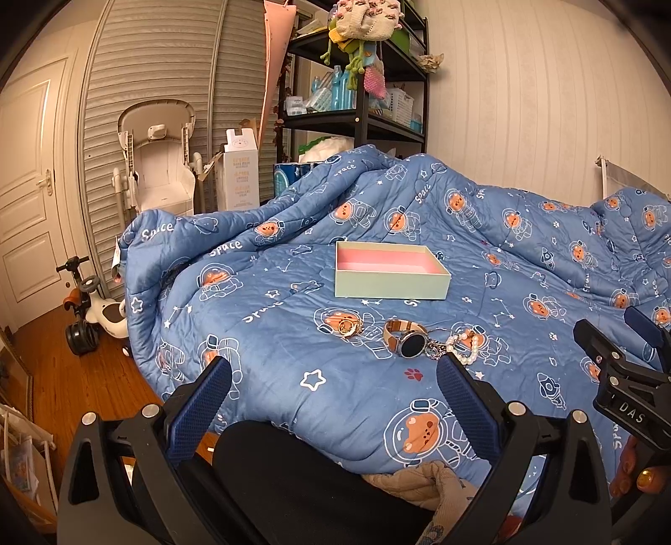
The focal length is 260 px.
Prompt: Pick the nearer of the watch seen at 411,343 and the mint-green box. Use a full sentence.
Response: Of the two, the watch seen at 411,343 and the mint-green box, the one nearest the camera is the watch.

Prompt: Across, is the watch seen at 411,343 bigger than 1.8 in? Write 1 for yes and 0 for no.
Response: 1

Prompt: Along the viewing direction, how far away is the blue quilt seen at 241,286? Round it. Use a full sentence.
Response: Measured from the camera, the blue quilt is 16 in away.

